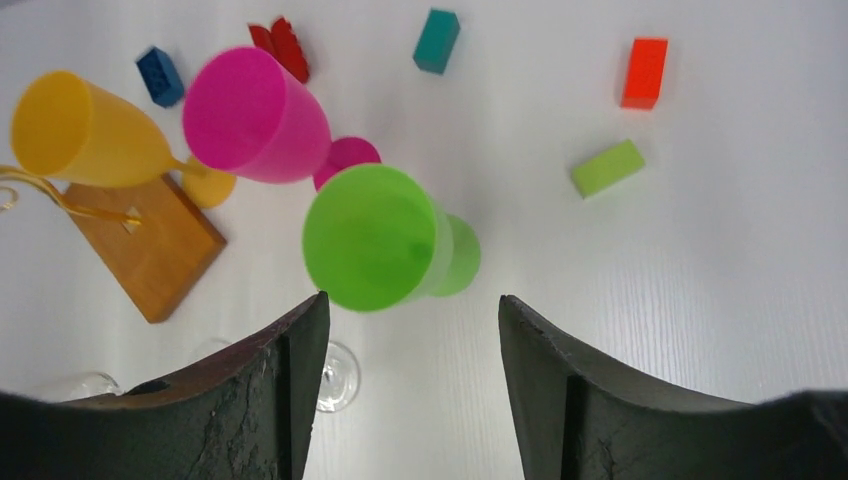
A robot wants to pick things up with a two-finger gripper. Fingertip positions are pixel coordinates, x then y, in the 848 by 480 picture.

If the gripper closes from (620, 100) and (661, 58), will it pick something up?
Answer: No

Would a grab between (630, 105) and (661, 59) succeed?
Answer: No

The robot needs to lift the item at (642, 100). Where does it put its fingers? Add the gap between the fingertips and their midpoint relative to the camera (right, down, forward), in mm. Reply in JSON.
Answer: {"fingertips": [[611, 77], [671, 82]], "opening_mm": 47, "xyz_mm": [183, -138, 362]}

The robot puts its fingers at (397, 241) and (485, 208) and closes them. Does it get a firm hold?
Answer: Yes

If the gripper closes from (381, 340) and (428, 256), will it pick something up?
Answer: No

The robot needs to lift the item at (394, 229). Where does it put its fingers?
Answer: [[325, 294], [372, 161]]

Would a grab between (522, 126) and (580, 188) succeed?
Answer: No

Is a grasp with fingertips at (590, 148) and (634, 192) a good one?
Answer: Yes

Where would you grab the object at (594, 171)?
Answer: [[590, 150], [619, 197]]

